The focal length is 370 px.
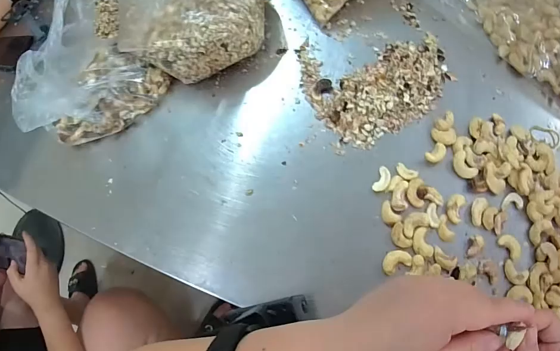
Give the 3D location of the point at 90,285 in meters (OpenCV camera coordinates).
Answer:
(-0.658, 0.386, 1.125)

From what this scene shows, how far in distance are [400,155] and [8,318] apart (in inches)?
37.06

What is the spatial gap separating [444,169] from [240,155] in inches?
8.33

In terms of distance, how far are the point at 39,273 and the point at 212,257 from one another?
1.293ft

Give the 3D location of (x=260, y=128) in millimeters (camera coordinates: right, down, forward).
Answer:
(-20, -50, 390)

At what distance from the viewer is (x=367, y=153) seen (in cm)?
35.9

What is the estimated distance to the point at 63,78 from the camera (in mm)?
338

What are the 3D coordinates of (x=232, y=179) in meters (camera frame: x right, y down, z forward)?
(-0.049, 0.004, 0.377)

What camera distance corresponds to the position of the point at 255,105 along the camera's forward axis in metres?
0.402

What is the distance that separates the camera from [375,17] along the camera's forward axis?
0.409 m

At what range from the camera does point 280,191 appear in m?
0.364

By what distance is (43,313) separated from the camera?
1.704 feet

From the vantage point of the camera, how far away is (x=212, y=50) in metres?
0.385

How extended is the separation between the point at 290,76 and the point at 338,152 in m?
0.106

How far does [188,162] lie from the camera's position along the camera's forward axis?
15.64 inches

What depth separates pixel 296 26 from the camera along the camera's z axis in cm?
43.1

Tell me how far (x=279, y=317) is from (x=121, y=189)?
0.836 feet
